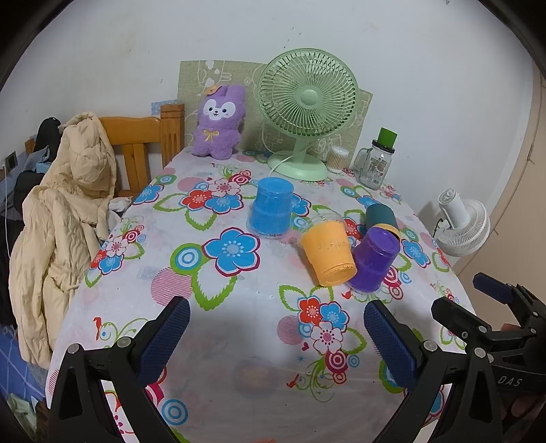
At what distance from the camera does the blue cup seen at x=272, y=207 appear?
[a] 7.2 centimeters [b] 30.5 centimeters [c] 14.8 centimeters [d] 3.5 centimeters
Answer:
[b] 30.5 centimeters
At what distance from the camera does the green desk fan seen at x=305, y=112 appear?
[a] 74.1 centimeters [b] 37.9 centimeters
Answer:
[b] 37.9 centimeters
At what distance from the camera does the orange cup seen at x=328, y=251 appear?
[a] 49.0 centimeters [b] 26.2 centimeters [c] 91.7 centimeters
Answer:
[b] 26.2 centimeters
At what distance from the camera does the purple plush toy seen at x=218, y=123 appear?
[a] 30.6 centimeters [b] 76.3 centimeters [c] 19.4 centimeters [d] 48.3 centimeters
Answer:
[d] 48.3 centimeters
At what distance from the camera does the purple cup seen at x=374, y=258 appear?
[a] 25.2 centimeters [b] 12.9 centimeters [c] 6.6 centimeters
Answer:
[a] 25.2 centimeters
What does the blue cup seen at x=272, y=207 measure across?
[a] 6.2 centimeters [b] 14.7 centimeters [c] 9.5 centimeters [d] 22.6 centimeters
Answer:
[a] 6.2 centimeters
